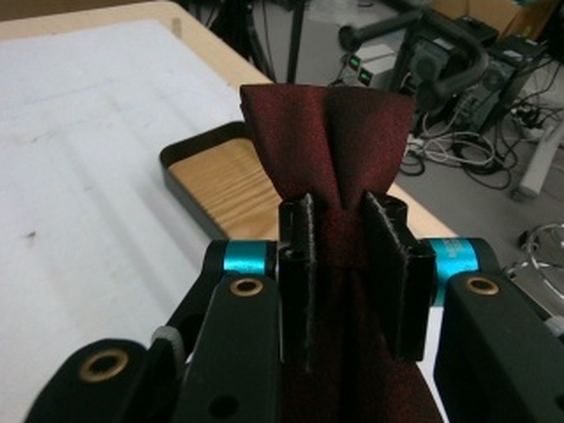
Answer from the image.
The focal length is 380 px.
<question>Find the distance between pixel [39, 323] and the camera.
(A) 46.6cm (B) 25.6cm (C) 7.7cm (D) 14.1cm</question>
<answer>B</answer>
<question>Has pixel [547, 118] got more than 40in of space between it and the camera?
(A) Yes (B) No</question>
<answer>A</answer>
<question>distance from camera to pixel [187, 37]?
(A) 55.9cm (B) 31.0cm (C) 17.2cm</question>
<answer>A</answer>
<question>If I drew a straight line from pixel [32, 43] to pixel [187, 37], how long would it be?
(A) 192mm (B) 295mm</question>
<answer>A</answer>
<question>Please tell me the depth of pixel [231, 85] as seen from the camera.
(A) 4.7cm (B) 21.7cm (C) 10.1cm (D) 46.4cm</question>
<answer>D</answer>
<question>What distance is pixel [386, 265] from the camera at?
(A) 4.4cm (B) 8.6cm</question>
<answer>B</answer>
